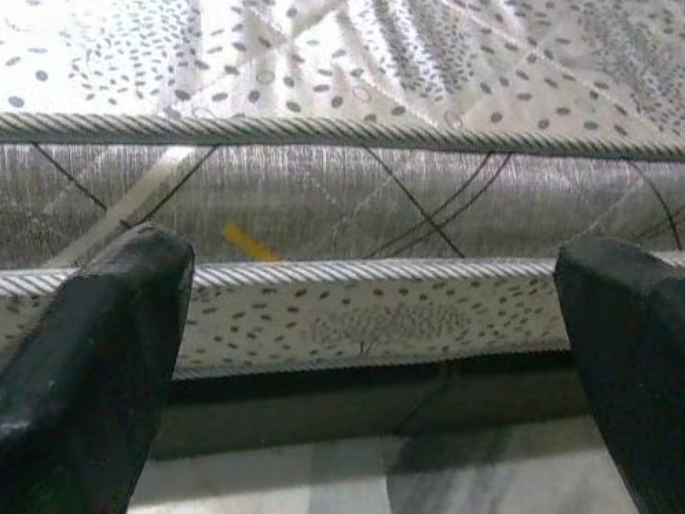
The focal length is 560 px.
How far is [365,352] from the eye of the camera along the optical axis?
15.16 inches

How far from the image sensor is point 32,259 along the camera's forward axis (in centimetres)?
24.3

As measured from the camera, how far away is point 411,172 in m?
0.263

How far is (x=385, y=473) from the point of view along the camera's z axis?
23.37 inches

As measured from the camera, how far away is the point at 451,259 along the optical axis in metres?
0.294

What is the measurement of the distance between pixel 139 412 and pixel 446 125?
0.228 metres

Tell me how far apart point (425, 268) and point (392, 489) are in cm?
38.0

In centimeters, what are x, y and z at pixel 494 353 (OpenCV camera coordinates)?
(11.6, 7.4, 43.5)

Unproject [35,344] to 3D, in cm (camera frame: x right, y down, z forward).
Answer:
(-3.4, 1.0, 6.1)

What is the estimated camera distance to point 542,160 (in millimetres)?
281

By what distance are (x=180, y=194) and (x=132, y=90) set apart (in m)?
0.053

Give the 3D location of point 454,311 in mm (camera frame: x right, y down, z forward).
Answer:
(68, 33, 347)

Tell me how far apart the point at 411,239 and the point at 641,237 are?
0.139 meters

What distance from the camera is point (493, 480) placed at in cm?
61.8

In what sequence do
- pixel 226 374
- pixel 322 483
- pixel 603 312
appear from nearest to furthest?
pixel 603 312
pixel 226 374
pixel 322 483

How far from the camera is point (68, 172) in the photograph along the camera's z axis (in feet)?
0.744

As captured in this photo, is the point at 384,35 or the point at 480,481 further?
the point at 480,481

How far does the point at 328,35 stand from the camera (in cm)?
29.4

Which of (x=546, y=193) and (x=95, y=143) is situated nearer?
(x=95, y=143)

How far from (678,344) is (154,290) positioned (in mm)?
67

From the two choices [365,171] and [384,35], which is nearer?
[365,171]

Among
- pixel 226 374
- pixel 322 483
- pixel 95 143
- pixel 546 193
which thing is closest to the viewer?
pixel 95 143

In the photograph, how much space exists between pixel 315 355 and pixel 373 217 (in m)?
0.141
